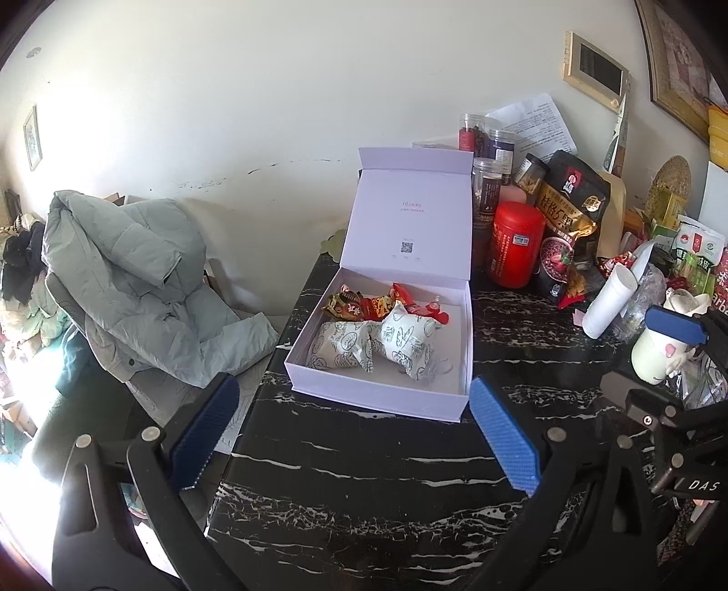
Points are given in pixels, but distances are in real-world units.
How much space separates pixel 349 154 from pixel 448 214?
304mm

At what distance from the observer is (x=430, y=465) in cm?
26.5

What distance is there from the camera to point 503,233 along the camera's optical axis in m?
0.453

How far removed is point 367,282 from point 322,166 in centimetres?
35.0

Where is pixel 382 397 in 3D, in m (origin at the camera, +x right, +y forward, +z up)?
(0.032, 0.310, -0.124)

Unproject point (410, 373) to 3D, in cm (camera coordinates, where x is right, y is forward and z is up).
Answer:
(6.8, 32.8, -10.0)

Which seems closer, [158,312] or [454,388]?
[454,388]

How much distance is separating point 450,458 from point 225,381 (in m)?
0.282

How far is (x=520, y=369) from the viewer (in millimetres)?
352

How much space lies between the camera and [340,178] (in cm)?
66.2

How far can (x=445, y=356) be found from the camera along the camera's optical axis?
0.385 m

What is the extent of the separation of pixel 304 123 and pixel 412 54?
31.0cm

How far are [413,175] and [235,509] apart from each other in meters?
0.618

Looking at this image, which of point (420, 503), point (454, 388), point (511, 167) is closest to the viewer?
point (420, 503)

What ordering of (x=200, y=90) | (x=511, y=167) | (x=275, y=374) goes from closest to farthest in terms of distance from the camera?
(x=275, y=374) → (x=511, y=167) → (x=200, y=90)

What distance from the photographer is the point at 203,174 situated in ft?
2.288

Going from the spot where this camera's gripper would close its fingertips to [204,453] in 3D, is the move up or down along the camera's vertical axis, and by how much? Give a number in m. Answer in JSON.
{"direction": "down", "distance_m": 0.021}

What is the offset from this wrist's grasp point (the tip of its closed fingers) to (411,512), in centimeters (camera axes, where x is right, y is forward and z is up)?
(5.9, 9.1, -19.8)

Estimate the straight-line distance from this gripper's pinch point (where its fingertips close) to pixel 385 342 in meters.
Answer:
0.234

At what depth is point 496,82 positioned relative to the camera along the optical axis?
43.8 centimetres

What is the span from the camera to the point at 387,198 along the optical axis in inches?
20.21

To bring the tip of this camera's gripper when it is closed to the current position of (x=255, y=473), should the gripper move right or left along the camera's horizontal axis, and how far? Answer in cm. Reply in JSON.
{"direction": "left", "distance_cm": 11.8}

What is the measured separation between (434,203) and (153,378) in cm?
81.3

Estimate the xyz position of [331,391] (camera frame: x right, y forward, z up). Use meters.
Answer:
(-0.030, 0.334, -0.126)

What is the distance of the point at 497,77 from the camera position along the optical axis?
429 mm

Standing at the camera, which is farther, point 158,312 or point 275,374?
point 158,312

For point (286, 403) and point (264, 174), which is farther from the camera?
point (264, 174)
